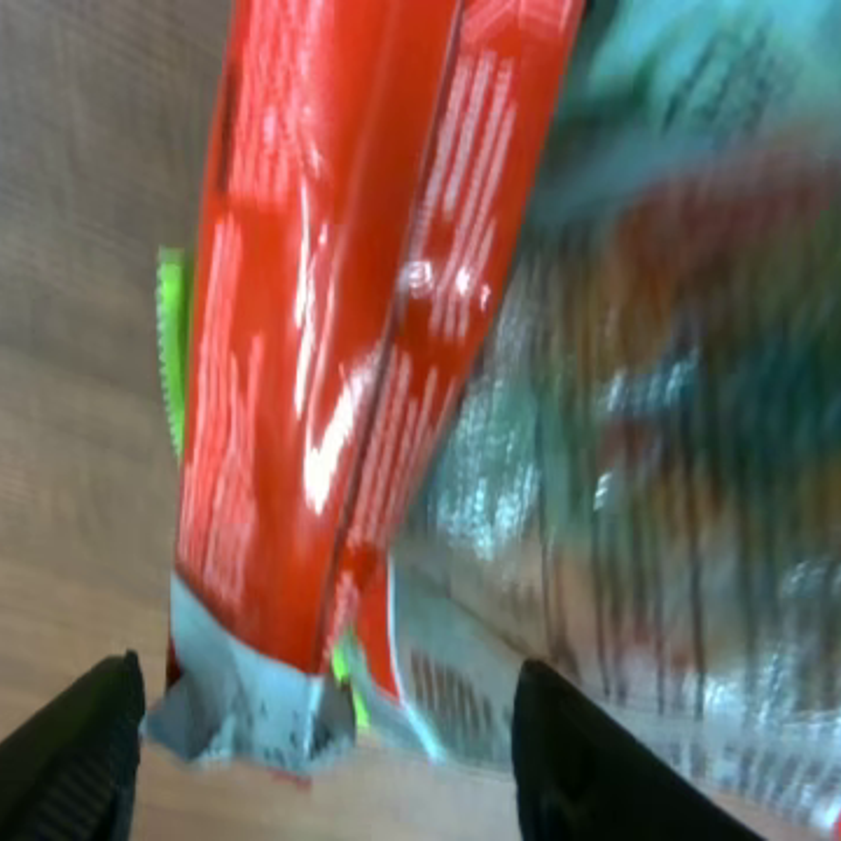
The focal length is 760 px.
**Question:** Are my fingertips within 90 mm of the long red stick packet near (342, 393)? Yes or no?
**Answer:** yes

